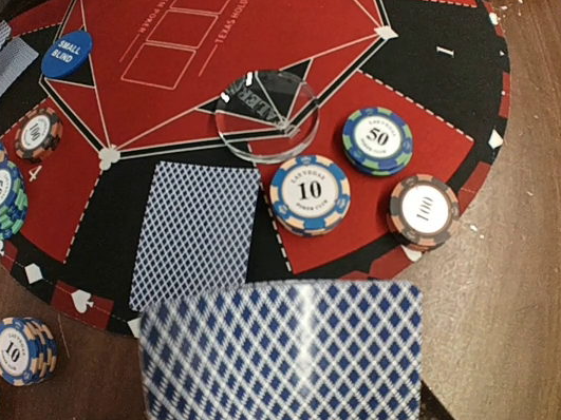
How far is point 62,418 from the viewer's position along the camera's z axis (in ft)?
0.525

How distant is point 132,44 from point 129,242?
0.493 ft

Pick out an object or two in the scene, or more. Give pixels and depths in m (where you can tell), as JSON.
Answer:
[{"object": "blue-diamond-backed playing card", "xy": [280, 363], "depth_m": 0.057}, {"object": "clear dealer disc", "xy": [266, 114]}, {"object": "blue small-blind button", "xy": [66, 55], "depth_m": 0.231}]

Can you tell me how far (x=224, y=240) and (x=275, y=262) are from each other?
0.029 metres

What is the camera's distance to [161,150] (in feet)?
0.667

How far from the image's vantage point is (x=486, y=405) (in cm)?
15.2

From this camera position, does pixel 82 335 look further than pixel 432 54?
No

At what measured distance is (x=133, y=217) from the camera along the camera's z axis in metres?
0.191

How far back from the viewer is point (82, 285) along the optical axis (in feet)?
0.594

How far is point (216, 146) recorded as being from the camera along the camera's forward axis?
20.2 centimetres

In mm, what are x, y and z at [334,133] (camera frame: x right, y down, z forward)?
(31, -44, 201)

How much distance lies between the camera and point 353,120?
0.631 ft

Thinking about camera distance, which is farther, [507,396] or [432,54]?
[432,54]

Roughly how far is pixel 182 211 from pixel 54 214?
90 millimetres

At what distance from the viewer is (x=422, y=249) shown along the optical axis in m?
0.174

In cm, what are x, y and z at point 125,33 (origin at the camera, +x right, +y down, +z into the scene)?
(-12.4, -13.6, 23.7)

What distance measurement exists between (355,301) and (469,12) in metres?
0.285
